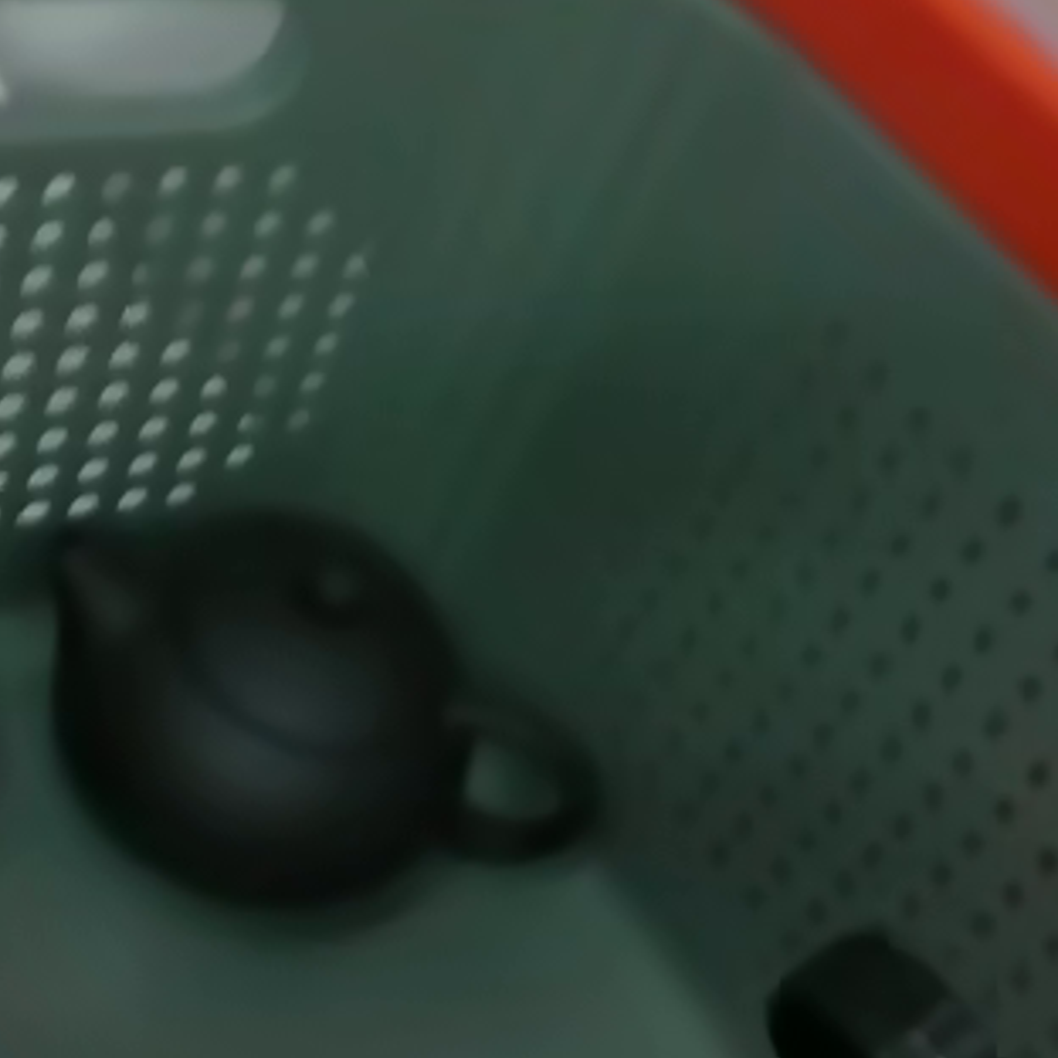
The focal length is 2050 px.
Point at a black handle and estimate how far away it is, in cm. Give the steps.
Location: (493, 730)
Endpoints: (518, 860), (526, 715)
Span in pixels = √((526 − 518)² + (860 − 715)²) = 145 px
Real span ≈ 2.9 cm
Depth = focal length × real span ÷ span in pixels = 2050 × 2.9 ÷ 145 = 41.0 cm
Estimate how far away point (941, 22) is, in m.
0.322
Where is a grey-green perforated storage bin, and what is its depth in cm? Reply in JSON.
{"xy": [554, 272], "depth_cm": 39.5}
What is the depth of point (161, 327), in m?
0.379
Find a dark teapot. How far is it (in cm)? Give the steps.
Location: (272, 734)
Endpoints: (297, 517), (343, 898)
Span in pixels = √((343 − 297)² + (898 − 517)²) = 384 px
Real span ≈ 7.1 cm
Depth = focal length × real span ÷ span in pixels = 2050 × 7.1 ÷ 384 = 37.9 cm
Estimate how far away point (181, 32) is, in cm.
38.5
